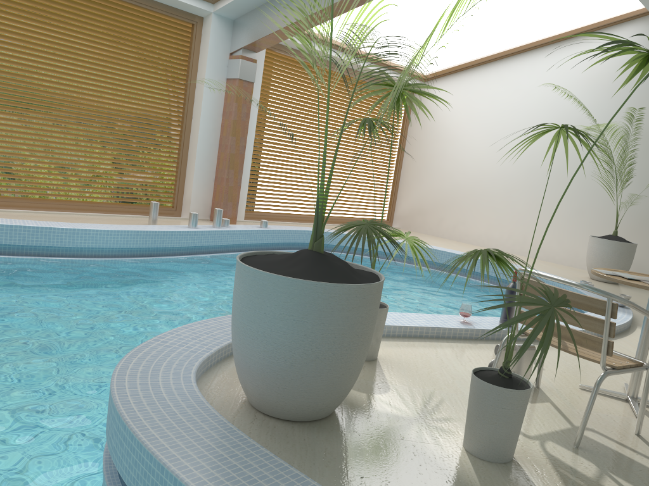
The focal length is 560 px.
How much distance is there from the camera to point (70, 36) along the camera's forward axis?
734 centimetres

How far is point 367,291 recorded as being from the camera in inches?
90.1

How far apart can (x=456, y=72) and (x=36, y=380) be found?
406 inches

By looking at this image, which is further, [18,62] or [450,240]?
[450,240]

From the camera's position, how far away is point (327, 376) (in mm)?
2286

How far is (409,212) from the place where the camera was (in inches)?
482

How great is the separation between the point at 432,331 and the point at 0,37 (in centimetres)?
630

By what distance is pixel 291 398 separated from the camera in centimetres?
230

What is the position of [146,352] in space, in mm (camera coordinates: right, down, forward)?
(-859, 531, 2714)

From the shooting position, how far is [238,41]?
27.4 ft

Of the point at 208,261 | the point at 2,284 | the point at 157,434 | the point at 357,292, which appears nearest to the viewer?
the point at 157,434

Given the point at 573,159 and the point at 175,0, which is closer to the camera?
the point at 175,0

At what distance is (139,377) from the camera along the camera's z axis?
2420 mm

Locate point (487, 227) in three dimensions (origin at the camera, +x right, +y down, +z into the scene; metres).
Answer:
(3.16, -0.30, 10.94)

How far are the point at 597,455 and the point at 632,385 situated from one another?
3.14ft

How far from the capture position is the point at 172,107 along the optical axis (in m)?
8.56

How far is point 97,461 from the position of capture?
7.68 feet

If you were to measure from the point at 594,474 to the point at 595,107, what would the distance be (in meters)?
8.67

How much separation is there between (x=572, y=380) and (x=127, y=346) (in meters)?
2.86

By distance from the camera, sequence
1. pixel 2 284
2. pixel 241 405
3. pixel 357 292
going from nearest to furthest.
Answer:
pixel 357 292
pixel 241 405
pixel 2 284

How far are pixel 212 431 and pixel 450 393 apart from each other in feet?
4.70

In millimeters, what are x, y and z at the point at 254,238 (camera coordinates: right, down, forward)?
(-995, -68, 7985)

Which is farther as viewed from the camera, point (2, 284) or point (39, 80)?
point (39, 80)
